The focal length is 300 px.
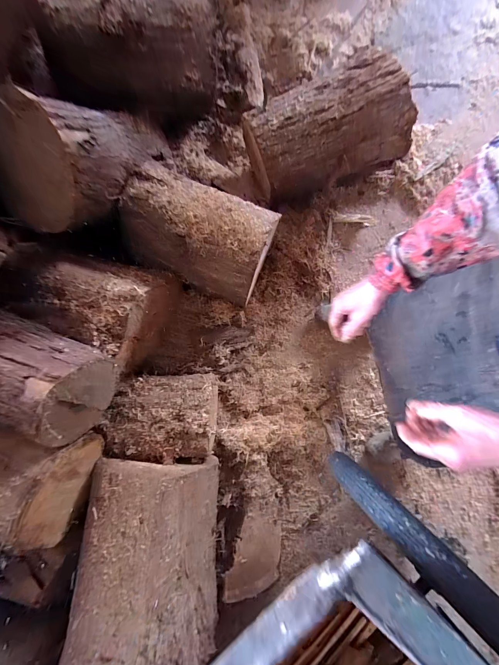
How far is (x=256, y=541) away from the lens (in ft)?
3.375

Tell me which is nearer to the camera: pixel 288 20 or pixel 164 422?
pixel 164 422

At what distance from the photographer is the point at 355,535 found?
1.071 m

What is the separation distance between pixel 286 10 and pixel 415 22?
0.662m

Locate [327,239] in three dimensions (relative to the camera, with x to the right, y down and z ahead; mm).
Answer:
(331, -391, 1247)

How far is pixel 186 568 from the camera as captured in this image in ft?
2.548

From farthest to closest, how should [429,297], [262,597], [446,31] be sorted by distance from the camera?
[446,31] > [262,597] > [429,297]

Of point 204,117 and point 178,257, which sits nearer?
point 178,257

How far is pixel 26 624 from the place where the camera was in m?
0.929

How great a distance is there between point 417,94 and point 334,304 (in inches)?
59.57

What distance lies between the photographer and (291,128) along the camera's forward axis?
97.3 centimetres

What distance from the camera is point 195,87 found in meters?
1.028

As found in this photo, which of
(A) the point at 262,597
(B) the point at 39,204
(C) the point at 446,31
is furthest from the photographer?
(C) the point at 446,31

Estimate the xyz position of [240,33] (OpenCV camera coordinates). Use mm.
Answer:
(-39, -1327, 1313)

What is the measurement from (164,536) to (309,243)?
1.079 m

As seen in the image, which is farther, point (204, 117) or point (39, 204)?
point (204, 117)

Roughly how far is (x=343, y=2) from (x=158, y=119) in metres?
1.099

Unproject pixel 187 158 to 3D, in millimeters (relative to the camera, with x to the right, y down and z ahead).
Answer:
(-259, -726, 1230)

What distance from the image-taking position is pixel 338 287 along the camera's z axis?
1.218m

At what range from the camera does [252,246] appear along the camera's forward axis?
2.878 ft

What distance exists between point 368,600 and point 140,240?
1.020m

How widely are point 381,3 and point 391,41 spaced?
0.237m

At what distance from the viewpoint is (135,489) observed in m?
0.763
